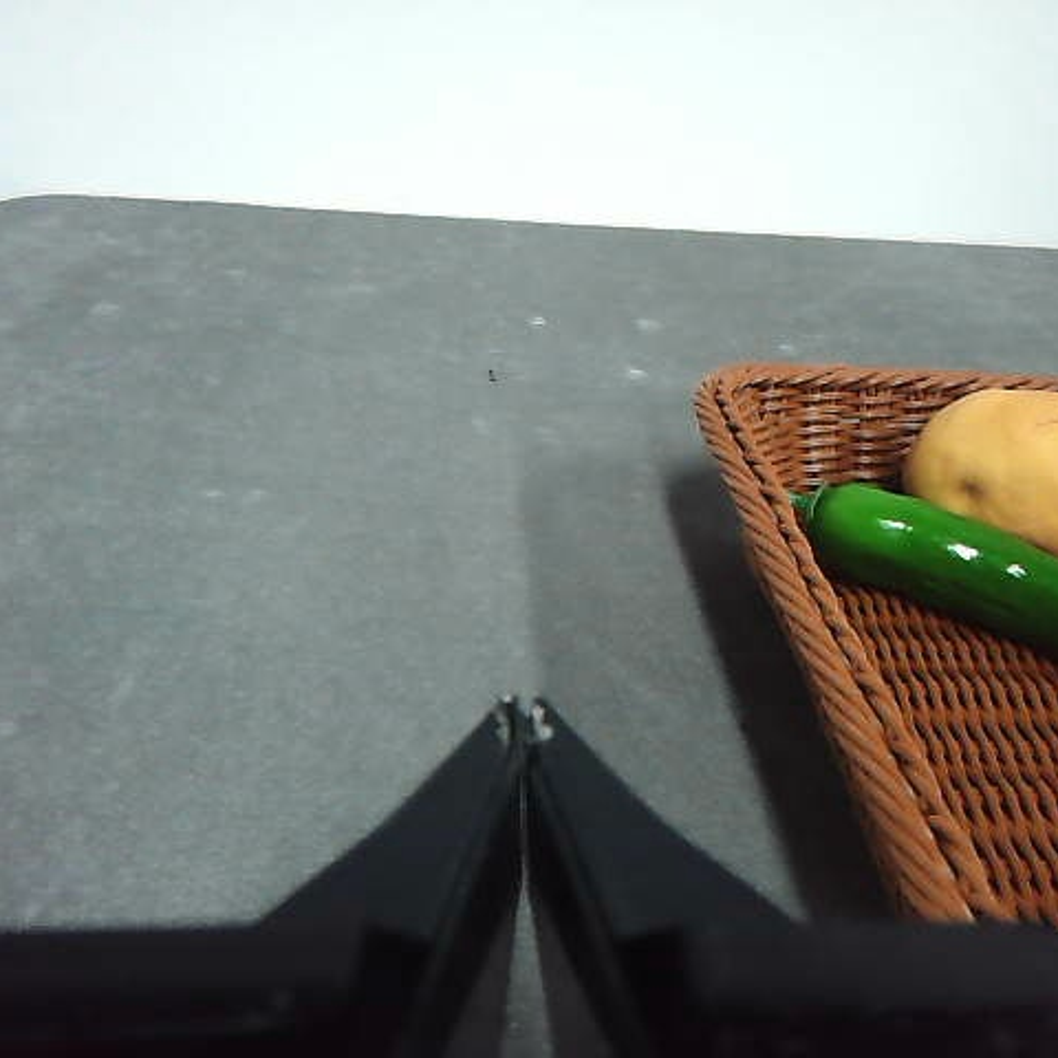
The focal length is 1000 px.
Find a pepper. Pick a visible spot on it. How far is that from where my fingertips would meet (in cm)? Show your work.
Where the fingertips would meet: pixel (523, 732), depth ≈ 13.3 cm
Pepper: pixel (964, 567), depth ≈ 32.2 cm
Forward = object depth − fingertip depth = 32.2 − 13.3 = 18.9 cm
Right of the fingertips ≈ 14.1 cm
Down from the fingertips ≈ -1.5 cm
Total distance = √(forward² + right² + down²) = √(18.9² + 14.1² + (-1.5)²) = 23.6 cm
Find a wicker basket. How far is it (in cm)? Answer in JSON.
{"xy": [1015, 792], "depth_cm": 27.4}
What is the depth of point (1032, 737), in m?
0.29
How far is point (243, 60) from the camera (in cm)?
66.0
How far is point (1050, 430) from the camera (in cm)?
33.0
